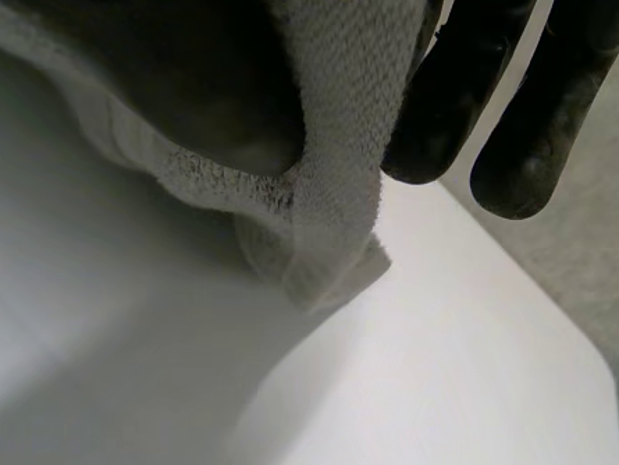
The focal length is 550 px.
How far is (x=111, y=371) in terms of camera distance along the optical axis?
0.745ft

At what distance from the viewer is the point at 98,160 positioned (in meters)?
0.308

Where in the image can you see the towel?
[319, 73]

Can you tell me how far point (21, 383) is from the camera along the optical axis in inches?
7.94

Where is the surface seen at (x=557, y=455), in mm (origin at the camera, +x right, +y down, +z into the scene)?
(191, 172, 413)

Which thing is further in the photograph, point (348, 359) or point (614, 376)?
point (614, 376)

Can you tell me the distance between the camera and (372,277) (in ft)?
1.329

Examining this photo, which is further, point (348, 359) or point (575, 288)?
point (575, 288)

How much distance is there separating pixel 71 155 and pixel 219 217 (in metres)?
0.089

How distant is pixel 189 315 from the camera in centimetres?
27.2

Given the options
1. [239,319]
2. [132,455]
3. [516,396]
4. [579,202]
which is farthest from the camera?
[579,202]

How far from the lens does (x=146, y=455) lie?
21.1 cm

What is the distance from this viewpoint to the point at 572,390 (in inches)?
20.33

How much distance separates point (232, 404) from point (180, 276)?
0.072m

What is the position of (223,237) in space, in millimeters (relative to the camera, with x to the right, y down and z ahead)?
(-51, 3, 330)

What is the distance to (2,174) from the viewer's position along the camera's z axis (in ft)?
0.851

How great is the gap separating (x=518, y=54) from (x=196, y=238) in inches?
18.19

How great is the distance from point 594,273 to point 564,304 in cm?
5.4
